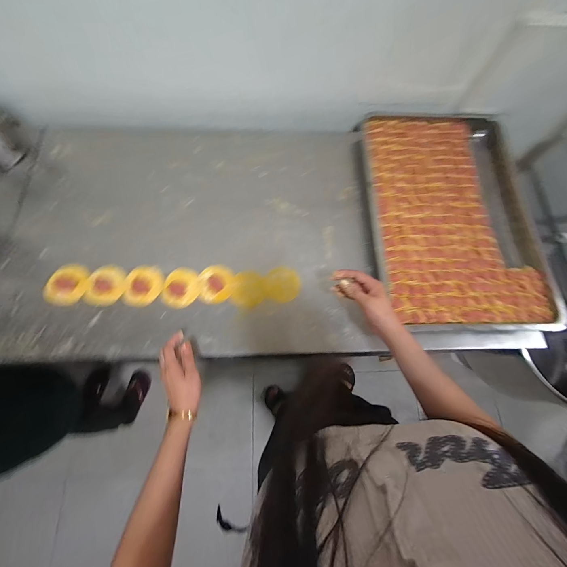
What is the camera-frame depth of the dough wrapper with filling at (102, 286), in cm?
57.9
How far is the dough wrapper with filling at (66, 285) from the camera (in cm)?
58.6
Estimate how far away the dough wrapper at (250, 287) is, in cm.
61.5
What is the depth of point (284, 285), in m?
0.616
